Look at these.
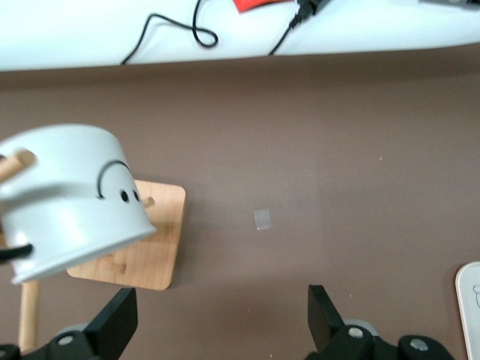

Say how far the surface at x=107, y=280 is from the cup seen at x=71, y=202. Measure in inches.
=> ~12.0 inches
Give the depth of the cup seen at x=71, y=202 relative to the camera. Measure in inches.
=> ~7.0 inches
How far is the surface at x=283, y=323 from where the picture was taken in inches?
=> ~16.9 inches
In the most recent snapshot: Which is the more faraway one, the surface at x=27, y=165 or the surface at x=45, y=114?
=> The surface at x=45, y=114
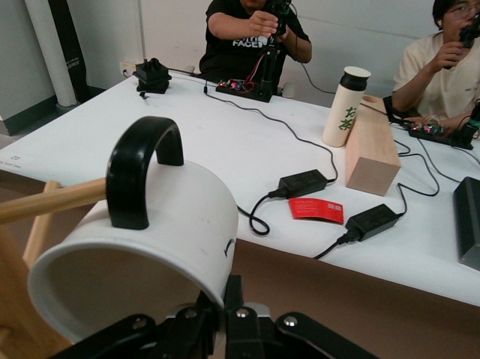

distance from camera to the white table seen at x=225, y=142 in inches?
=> ~30.7 inches
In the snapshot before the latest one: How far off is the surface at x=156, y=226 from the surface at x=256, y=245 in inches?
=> ~6.2 inches
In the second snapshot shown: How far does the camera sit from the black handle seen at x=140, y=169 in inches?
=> ~4.0 inches
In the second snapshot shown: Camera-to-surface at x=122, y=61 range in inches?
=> ~81.9 inches
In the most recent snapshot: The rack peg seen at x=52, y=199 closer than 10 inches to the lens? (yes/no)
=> Yes
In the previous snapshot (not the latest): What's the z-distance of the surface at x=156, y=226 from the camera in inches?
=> ~17.7 inches
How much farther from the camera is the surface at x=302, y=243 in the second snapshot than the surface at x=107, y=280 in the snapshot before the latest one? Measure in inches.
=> 4.4 inches
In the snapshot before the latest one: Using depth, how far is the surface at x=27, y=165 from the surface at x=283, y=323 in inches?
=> ~15.8 inches
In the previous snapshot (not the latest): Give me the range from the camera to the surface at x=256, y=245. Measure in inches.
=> ~17.8 inches
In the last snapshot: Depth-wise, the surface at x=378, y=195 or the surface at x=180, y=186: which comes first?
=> The surface at x=180, y=186
